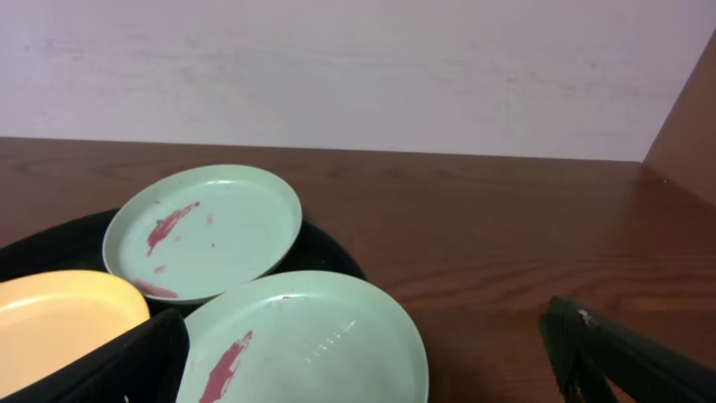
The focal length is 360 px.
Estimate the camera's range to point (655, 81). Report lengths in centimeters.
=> Roughly 53.0 cm
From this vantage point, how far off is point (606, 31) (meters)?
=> Roughly 0.496 m
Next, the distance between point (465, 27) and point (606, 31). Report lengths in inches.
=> Roughly 7.8 in
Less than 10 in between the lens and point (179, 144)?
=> No
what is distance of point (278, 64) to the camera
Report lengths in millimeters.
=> Roughly 514 mm
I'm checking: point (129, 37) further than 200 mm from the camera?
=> Yes
